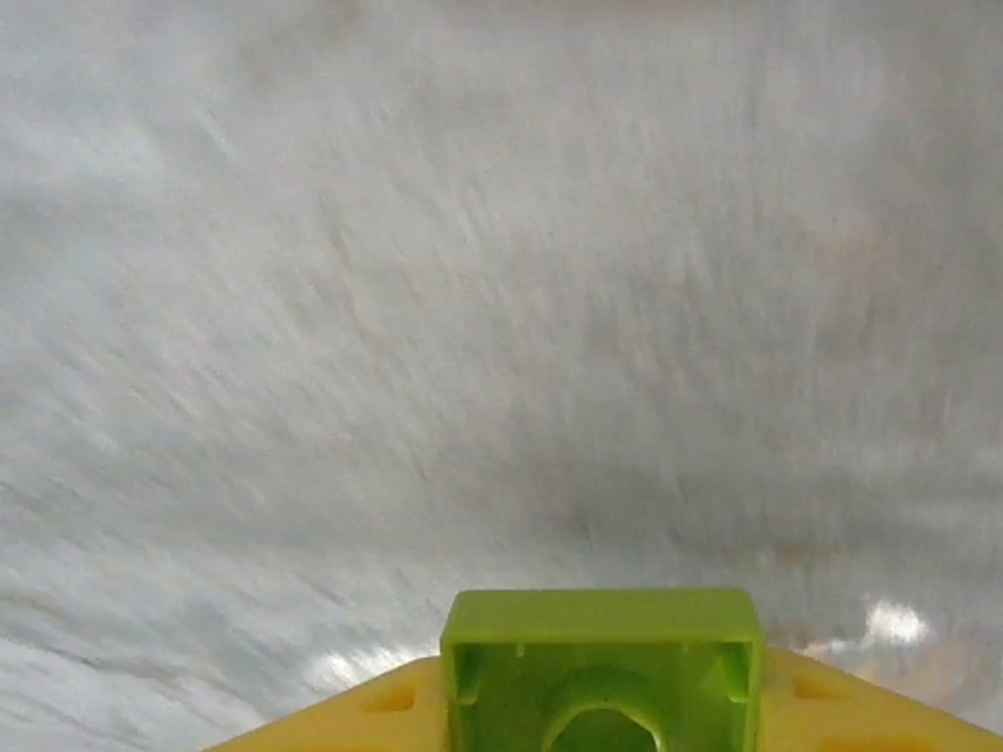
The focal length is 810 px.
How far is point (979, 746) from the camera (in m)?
0.07
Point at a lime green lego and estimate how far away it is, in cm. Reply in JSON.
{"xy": [601, 703], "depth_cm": 7.7}
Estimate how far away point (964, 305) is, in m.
0.12
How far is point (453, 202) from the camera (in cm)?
12.7
